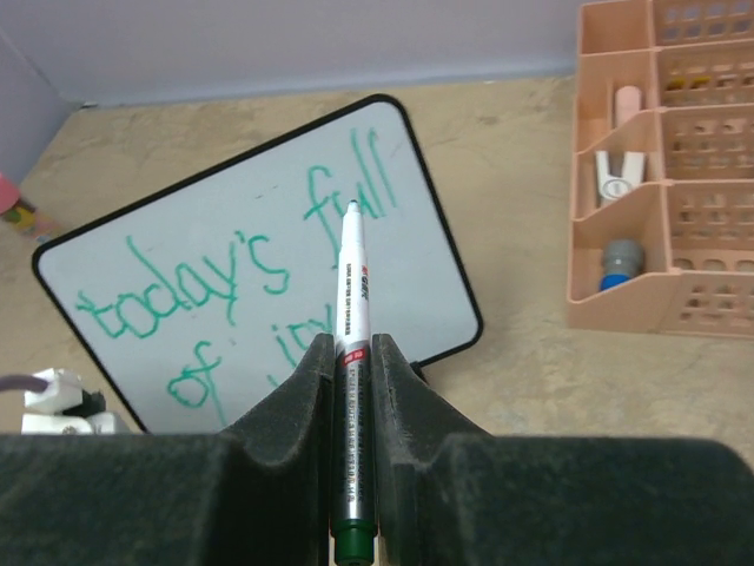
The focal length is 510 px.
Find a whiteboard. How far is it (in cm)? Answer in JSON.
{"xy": [206, 235], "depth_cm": 37.3}
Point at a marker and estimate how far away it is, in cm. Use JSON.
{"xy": [350, 283], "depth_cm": 16.3}
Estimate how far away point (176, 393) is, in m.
0.417
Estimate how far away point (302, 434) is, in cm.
7.7
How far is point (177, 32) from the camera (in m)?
0.706
